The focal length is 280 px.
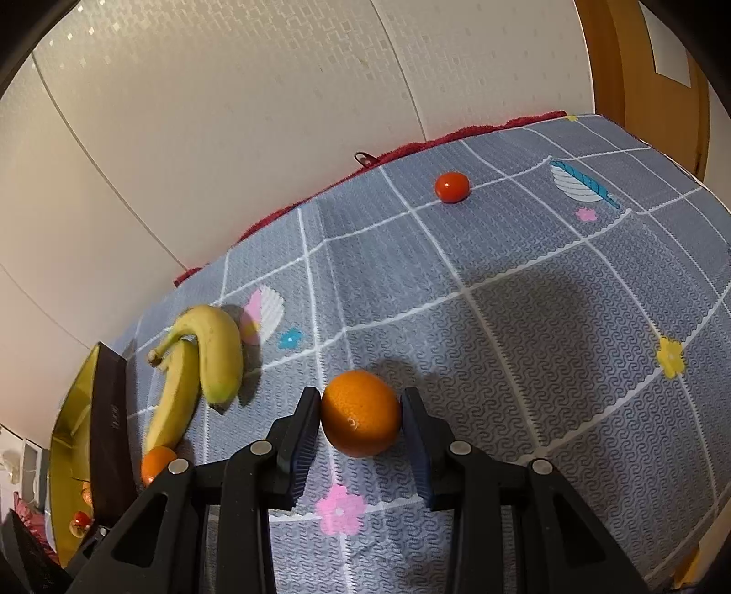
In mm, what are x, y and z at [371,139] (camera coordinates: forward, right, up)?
(291, 14, 219)

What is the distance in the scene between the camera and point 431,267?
186mm

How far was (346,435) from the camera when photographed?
106mm

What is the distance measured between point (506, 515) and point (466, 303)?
0.392 feet

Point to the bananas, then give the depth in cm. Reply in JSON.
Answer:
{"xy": [205, 364], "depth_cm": 16.8}

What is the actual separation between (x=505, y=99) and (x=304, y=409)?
431 millimetres

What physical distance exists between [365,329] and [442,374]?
0.056 metres

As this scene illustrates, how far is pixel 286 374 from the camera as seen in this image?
0.180m

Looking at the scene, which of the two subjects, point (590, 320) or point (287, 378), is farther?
point (287, 378)

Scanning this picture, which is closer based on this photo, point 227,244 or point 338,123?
point 338,123

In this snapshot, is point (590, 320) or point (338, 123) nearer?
point (590, 320)

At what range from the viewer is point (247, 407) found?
6.94 inches

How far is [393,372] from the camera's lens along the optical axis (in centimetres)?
15.3

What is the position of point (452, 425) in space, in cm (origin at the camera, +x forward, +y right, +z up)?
(12.5, 4.5, -5.2)

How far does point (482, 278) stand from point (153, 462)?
0.260m

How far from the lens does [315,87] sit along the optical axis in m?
0.230

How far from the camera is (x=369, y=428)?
4.11 inches

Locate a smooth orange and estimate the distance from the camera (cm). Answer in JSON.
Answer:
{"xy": [360, 414], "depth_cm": 10.6}

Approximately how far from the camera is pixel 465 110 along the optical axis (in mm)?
271
